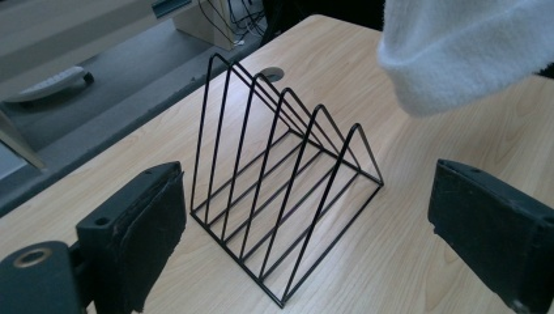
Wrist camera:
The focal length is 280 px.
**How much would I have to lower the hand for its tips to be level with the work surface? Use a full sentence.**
The tool tip's height over the work surface is 21.9 centimeters.

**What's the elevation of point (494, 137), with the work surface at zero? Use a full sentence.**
Relative to the work surface, the height of point (494, 137) is 0.0 centimeters.

